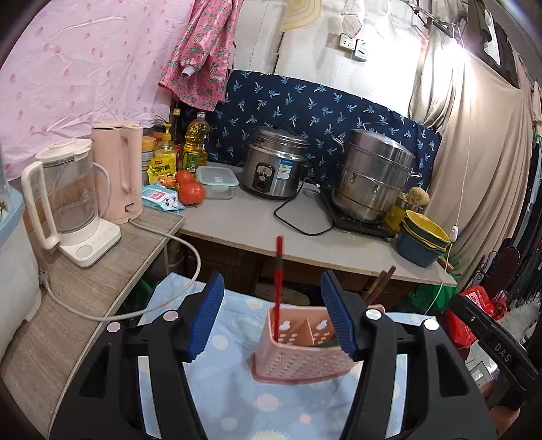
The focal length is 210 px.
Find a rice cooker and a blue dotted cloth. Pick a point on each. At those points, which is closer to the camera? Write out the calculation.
Rice cooker: at (276, 169), depth ≈ 74.8 cm
Blue dotted cloth: at (230, 389), depth ≈ 24.2 cm
Compare the depths: 24.2 < 74.8
Closer to the camera: blue dotted cloth
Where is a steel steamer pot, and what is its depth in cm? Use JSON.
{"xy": [373, 176], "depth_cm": 65.0}
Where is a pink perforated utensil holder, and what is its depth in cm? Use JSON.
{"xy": [298, 349], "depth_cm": 20.5}
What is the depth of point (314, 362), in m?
0.230
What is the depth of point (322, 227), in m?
0.726
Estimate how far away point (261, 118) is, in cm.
93.5
